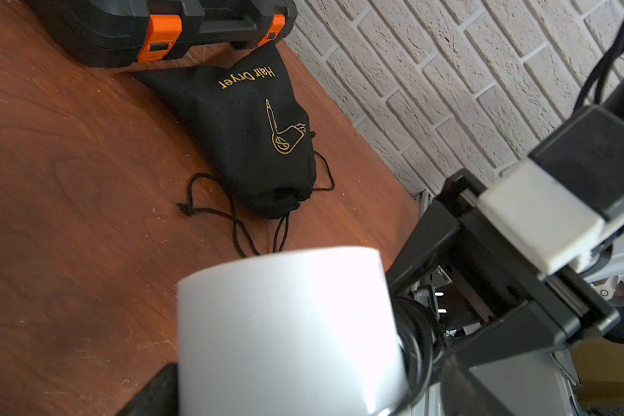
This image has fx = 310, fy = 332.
(1) Looking at the image, how far left or right of the fingertips is the barrel at (281, 341)?
Solution: 0.8 cm left
(2) which way in the cam pic up or down so the jaws face the barrel at (281, 341)
Solution: up
(3) depth of the barrel at (281, 341)
Solution: 6.9 cm
